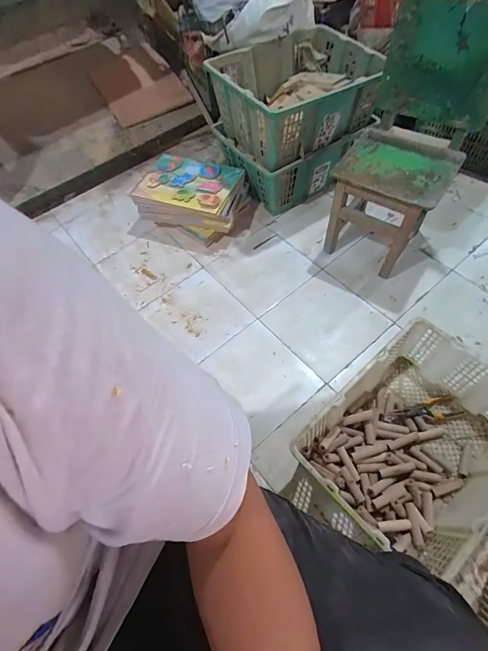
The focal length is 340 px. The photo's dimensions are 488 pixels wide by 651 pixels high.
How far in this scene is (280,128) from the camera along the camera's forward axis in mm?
1012

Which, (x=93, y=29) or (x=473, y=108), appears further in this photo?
(x=93, y=29)

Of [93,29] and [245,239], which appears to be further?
[93,29]

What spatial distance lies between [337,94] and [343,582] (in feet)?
3.659

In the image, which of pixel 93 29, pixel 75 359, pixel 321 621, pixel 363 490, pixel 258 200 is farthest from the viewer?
pixel 93 29

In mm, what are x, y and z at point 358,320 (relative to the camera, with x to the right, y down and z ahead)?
(357, -17, 1058)

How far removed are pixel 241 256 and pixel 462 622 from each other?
3.519 ft

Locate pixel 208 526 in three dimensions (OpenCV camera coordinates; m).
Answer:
(-0.025, 0.139, 0.235)

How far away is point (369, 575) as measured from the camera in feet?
1.034

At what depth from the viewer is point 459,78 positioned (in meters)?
0.876

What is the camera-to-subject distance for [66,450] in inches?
5.27

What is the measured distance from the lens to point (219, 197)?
3.861 ft

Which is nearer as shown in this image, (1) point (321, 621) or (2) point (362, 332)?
(1) point (321, 621)

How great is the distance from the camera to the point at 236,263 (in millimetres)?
1217

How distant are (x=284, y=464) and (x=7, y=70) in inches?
83.03

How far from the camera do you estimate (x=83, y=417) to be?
0.134 m

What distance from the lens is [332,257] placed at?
1.188 m

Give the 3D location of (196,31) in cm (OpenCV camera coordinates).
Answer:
(-15.8, -98.2, 112.7)

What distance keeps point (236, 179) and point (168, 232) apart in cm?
32.1

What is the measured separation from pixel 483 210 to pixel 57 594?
62.00 inches

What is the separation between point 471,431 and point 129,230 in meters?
1.320

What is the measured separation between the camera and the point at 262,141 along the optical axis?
1082mm

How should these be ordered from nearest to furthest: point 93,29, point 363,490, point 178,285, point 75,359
point 75,359 → point 363,490 → point 178,285 → point 93,29
